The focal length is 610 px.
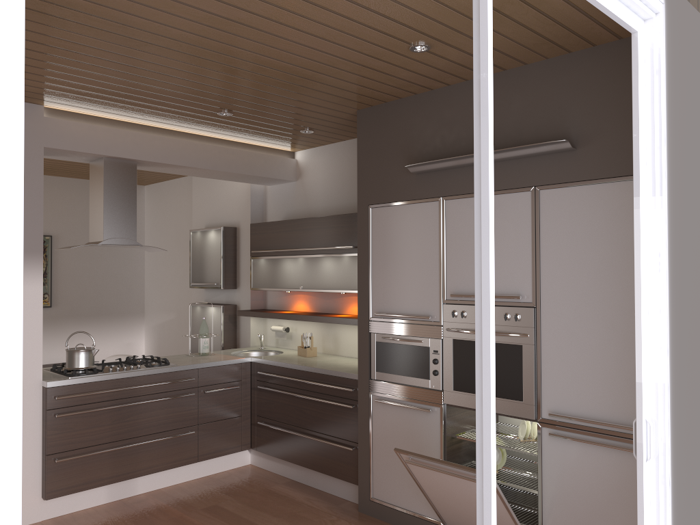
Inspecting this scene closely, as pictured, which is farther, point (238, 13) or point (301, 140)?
point (301, 140)

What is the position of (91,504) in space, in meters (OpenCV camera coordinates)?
(-1.77, 1.65, 4.15)

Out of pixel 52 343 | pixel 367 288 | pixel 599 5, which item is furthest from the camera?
pixel 52 343

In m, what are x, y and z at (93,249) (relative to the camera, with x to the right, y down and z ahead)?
(-3.01, -0.16, 7.10)

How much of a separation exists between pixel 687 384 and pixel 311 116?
2891mm

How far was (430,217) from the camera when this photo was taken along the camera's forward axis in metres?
3.67

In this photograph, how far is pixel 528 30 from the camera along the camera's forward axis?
9.07 feet

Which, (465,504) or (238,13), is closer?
(238,13)

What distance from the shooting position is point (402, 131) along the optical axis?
382 cm

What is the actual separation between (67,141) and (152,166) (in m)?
0.73

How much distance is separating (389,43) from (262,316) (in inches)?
119

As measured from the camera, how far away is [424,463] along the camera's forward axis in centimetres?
317

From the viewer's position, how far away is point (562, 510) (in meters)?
3.06

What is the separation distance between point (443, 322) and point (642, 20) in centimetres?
189

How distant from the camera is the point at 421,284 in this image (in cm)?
371

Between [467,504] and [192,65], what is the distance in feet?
8.99

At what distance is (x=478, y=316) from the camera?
1483mm

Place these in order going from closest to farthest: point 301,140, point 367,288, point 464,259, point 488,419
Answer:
point 488,419, point 464,259, point 367,288, point 301,140

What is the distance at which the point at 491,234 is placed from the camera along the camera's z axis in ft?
4.77

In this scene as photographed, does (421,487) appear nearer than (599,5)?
No

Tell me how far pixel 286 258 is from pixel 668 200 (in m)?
3.32

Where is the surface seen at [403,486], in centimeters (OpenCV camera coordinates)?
(34, 140, 379)

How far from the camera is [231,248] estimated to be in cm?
584
